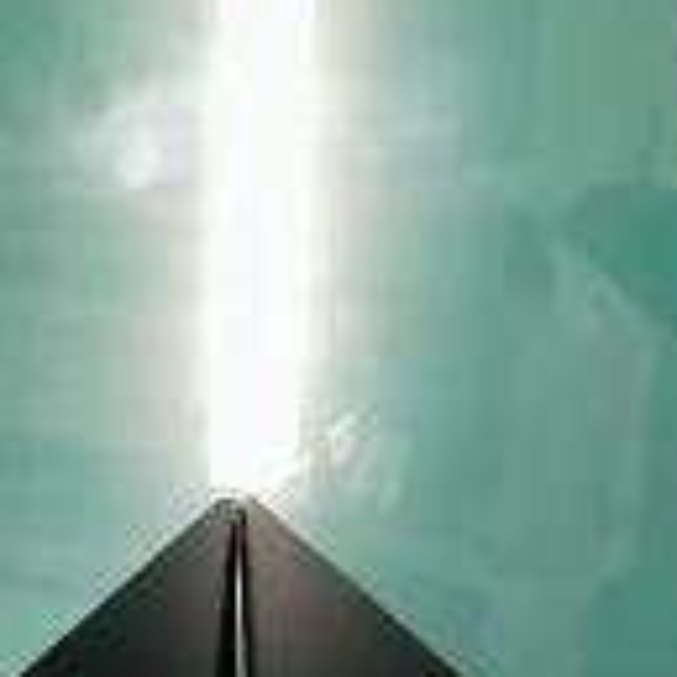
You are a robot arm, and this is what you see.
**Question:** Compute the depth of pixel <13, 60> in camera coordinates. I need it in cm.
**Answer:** Pixel <13, 60> sits about 31.3 cm away.

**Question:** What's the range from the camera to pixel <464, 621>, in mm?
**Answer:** The depth is 318 mm.

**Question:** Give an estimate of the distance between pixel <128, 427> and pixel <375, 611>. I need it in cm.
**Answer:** About 21.1 cm.

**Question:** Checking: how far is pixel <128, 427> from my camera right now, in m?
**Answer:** Looks like 0.330 m.

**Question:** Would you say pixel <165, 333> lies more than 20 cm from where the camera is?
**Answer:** Yes.

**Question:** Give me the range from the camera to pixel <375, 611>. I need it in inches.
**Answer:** 5.1 in from the camera.

